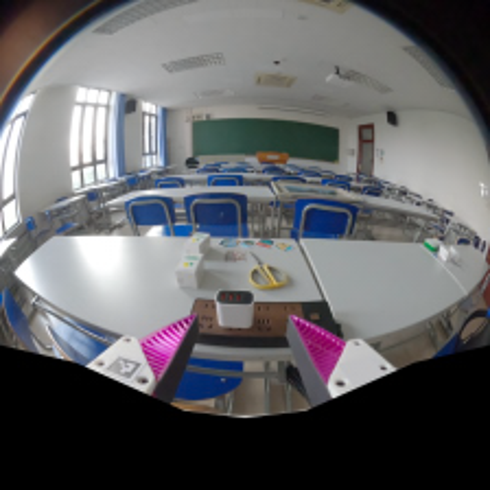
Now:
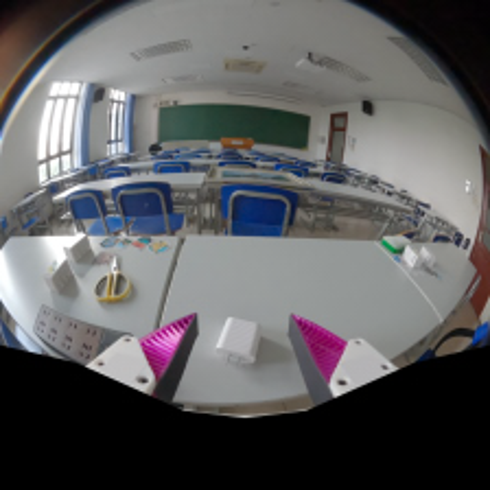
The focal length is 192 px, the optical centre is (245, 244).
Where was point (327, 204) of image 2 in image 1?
[365, 216]
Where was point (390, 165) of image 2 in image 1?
[416, 175]
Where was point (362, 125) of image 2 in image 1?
[388, 136]
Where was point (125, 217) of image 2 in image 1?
[196, 225]
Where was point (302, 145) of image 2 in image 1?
[334, 158]
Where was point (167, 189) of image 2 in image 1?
[243, 200]
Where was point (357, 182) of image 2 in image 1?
[388, 193]
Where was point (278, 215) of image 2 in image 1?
[341, 226]
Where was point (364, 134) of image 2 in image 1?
[391, 145]
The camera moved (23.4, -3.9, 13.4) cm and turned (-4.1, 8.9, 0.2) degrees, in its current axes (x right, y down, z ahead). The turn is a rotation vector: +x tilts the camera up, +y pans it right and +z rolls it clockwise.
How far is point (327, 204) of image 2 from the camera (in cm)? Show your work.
In image 1: (365, 216)
Lens distortion: too large to triangulate
Estimated depth ≈ 216.3 cm
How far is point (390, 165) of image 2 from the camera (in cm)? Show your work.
In image 1: (416, 175)
Lens distortion: too large to triangulate
Estimated depth ≈ 334.7 cm
